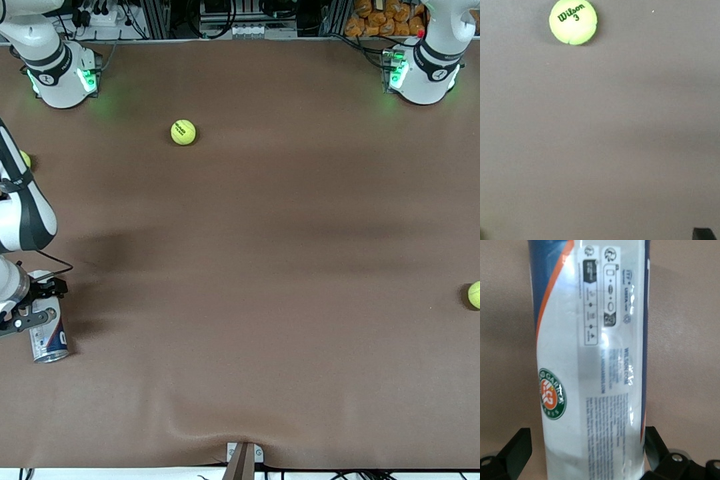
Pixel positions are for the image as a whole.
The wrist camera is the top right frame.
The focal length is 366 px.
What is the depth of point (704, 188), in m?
0.630
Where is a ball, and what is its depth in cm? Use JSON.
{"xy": [572, 21], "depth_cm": 50.5}
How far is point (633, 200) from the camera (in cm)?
63.1
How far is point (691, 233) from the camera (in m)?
0.647
